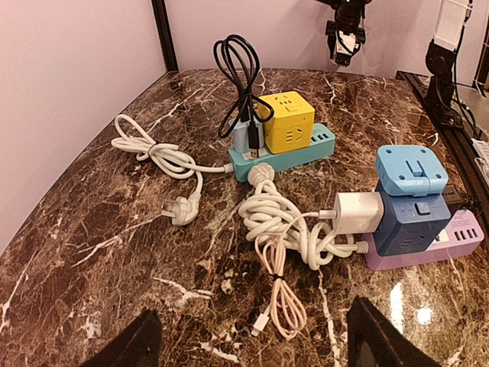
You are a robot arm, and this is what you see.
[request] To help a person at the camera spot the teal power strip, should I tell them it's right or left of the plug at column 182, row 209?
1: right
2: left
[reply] 1
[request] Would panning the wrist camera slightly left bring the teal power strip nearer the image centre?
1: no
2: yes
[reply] 1
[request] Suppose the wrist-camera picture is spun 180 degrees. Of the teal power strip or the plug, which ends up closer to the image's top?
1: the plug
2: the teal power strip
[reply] 1
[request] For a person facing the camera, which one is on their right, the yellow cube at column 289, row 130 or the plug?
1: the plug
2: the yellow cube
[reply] 1
